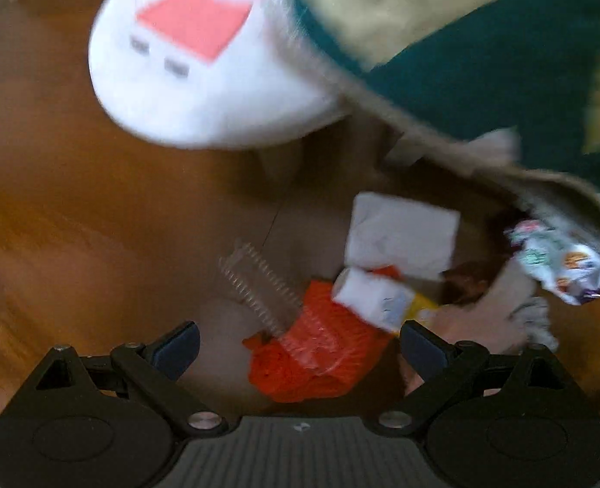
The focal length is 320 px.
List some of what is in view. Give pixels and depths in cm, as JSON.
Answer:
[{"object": "floor", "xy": [66, 226], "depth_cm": 36.7}, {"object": "carton", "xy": [372, 300], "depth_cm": 30.0}]

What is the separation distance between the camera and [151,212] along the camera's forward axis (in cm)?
36.5

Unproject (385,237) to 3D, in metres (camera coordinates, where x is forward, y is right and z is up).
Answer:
(0.356, 0.096, 0.007)

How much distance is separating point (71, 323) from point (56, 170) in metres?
0.22

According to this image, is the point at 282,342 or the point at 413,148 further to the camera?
the point at 282,342

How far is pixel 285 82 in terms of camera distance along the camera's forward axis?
7.25 inches

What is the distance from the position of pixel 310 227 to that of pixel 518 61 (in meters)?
0.29

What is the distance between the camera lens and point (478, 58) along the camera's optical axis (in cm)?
9.3

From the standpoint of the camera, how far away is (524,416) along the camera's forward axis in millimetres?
48

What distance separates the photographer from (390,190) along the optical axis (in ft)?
1.17

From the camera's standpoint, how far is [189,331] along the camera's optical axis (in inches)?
4.79

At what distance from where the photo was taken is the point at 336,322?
319 millimetres

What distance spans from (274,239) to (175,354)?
25.7cm

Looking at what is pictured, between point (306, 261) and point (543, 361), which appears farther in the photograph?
point (306, 261)

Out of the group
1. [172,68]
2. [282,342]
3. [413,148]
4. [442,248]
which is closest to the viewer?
[172,68]

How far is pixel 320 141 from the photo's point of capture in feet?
1.19

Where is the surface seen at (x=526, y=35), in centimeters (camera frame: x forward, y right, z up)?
(7.1, 7.6, 7.0)

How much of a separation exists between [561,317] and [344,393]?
33.7 cm
